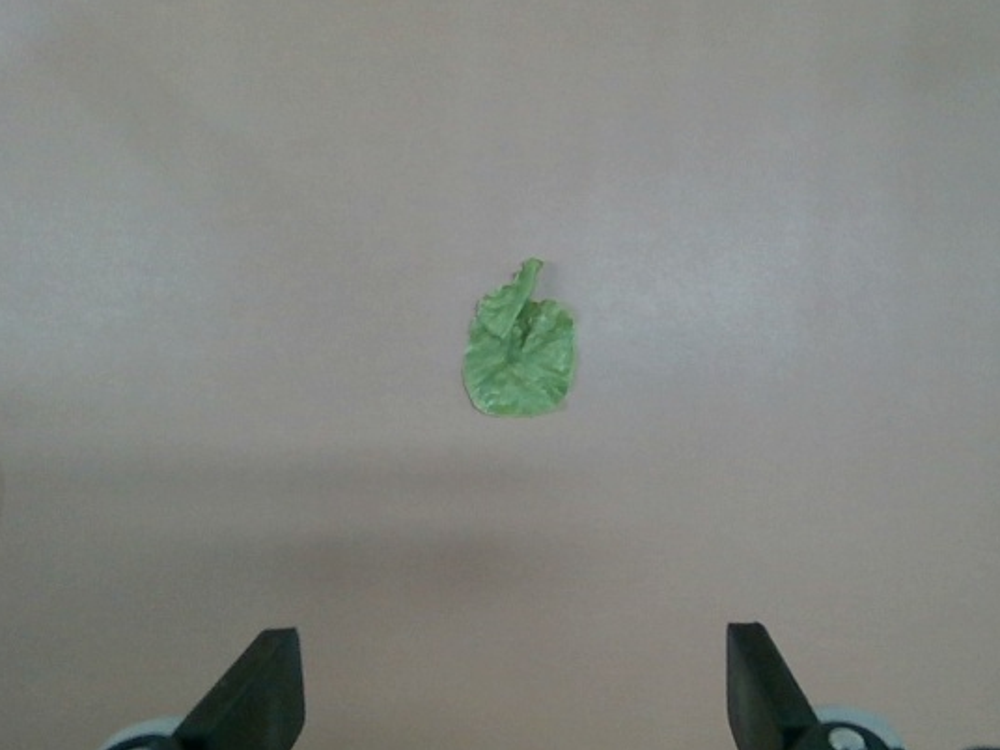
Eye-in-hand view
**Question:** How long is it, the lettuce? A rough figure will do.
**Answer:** Roughly 134 mm.

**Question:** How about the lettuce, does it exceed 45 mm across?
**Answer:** Yes.

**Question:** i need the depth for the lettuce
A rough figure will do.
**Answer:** Roughly 649 mm.

